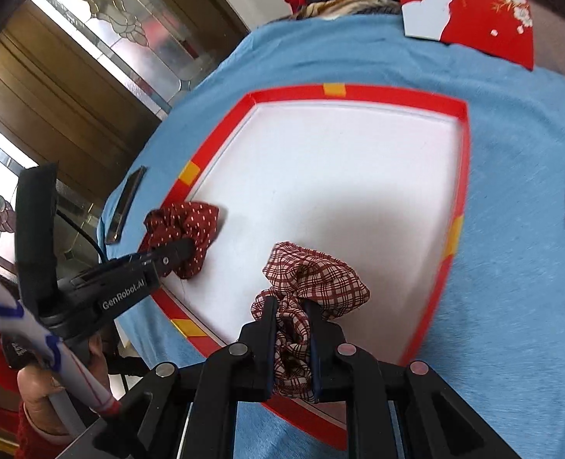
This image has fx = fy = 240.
Which has the larger distance to the camera, the point at (152, 249) or the point at (161, 110)? Use a full sentence. Answer: Of the two, the point at (152, 249) and the point at (161, 110), the farther is the point at (161, 110).
Which of the two, the point at (271, 404) or the point at (154, 332), is further from the camera? Use a full sentence. Answer: In this photo, of the point at (271, 404) and the point at (154, 332), the more distant one is the point at (154, 332).
What distance is the point at (320, 93) from the camera at in millimeters? Use a full sentence. Answer: From where the picture was taken, the point at (320, 93) is about 231 millimeters away.
Tell me the distance from the camera to the point at (475, 256). [millimeters] Use a full sentence. Answer: Measured from the camera, the point at (475, 256) is 117 millimeters away.
